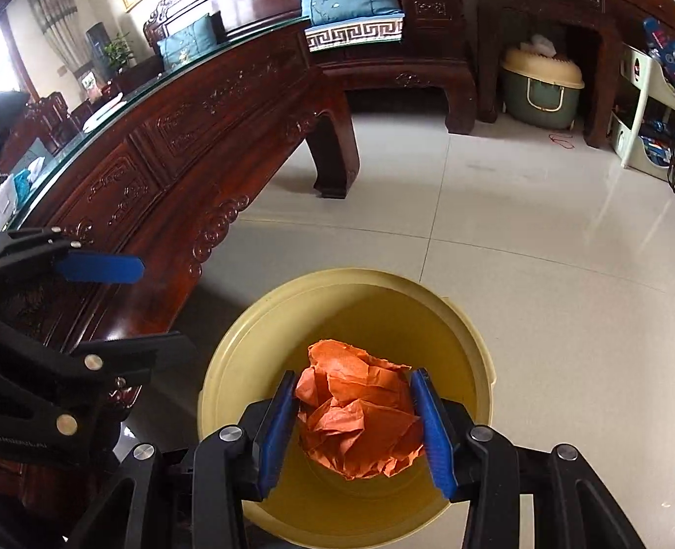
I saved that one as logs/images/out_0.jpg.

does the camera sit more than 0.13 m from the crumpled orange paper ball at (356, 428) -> no
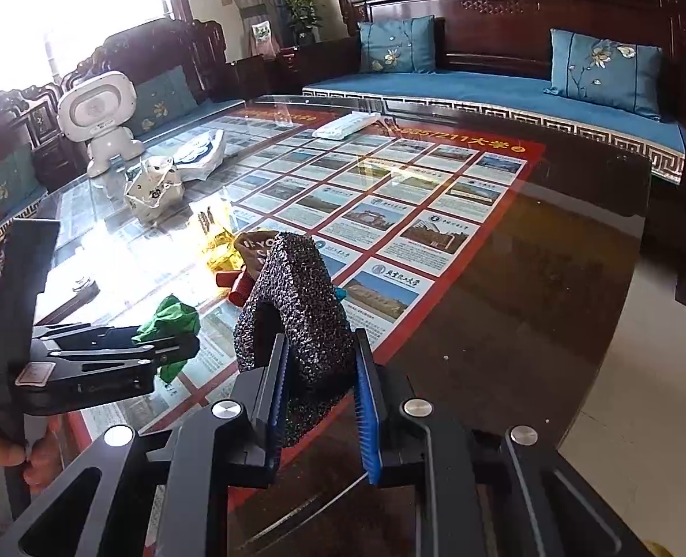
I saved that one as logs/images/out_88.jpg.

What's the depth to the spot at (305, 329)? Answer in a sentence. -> The camera sees the spot at (305, 329) at a depth of 0.116 m.
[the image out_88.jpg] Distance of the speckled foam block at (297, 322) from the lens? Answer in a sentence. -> The speckled foam block at (297, 322) sits 0.121 m from the camera.
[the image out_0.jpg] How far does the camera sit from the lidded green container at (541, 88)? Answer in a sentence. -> The lidded green container at (541, 88) sits 0.766 m from the camera.
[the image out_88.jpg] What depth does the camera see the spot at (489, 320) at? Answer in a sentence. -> The picture puts the spot at (489, 320) at a depth of 0.266 m.
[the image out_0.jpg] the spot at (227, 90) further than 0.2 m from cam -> yes
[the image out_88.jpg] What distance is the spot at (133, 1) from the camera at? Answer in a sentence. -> From the lens, the spot at (133, 1) is about 1.520 m away.
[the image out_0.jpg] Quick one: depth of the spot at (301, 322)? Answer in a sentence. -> Judging by eye, the spot at (301, 322) is 0.370 m from the camera.
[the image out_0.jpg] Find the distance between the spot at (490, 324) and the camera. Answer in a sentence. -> The spot at (490, 324) appears at a camera distance of 0.531 m.
